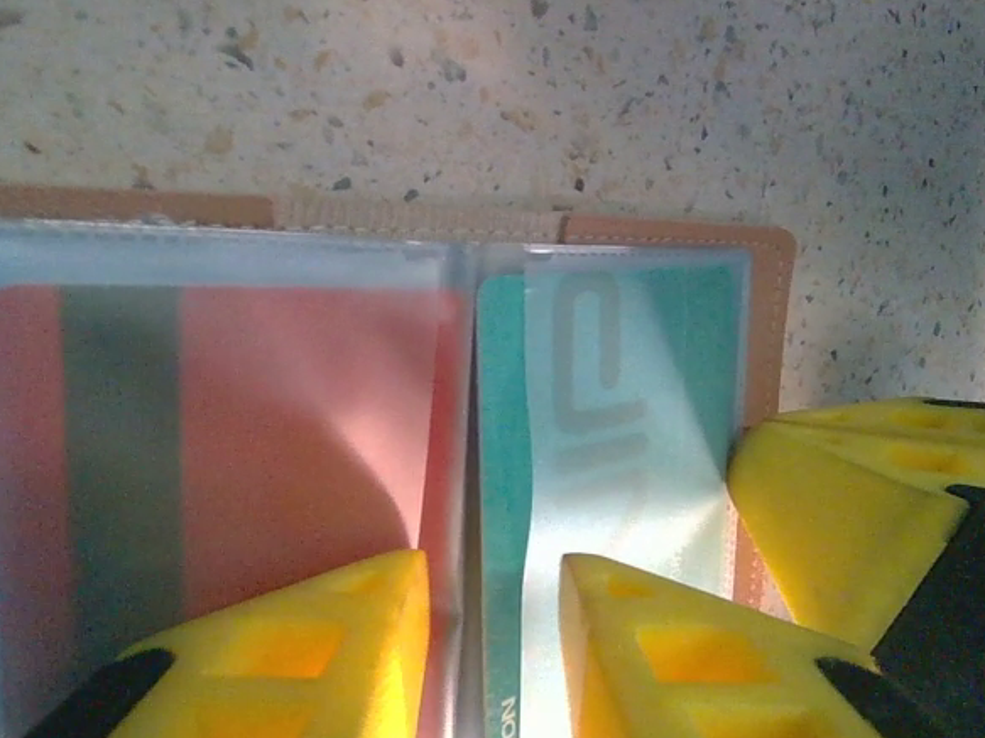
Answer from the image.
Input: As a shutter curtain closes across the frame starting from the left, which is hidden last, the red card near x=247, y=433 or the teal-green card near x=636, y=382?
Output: The teal-green card.
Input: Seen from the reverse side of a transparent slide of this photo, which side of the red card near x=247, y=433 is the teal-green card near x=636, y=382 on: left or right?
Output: Left.
